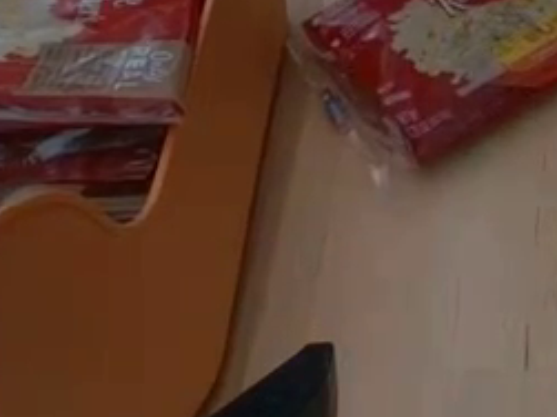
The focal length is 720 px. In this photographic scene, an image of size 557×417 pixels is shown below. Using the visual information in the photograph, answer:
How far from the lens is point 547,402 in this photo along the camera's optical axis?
0.193m

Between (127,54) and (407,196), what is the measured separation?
105 millimetres

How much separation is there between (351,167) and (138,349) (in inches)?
4.57

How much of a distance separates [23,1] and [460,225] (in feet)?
0.513

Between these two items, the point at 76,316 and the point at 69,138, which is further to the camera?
the point at 69,138

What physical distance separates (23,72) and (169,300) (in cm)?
7.3

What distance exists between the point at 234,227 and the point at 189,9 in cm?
7.0

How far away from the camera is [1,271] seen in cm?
14.9

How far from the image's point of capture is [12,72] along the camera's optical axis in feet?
0.689

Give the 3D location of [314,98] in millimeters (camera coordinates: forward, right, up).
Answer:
(307, 16, 46)

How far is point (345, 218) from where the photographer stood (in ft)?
0.859

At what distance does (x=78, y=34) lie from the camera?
0.735 ft

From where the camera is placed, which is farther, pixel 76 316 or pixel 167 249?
pixel 167 249

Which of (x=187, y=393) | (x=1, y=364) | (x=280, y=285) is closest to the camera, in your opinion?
(x=1, y=364)

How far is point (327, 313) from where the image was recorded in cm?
23.9

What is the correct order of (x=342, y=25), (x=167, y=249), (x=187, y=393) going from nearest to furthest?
(x=167, y=249), (x=187, y=393), (x=342, y=25)

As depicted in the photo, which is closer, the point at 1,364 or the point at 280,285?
the point at 1,364

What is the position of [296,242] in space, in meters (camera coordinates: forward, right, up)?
(0.263, 0.007, -0.013)

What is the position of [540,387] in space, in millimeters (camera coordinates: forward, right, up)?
(197, 76, -52)

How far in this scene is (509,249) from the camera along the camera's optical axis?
0.750ft

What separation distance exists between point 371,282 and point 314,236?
0.104ft

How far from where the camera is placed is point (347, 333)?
23.2 cm

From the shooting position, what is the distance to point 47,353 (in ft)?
0.557
